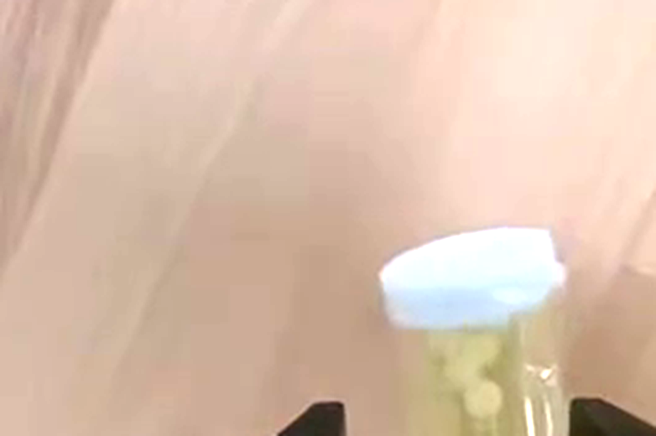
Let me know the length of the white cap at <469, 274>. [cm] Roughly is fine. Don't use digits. three centimetres
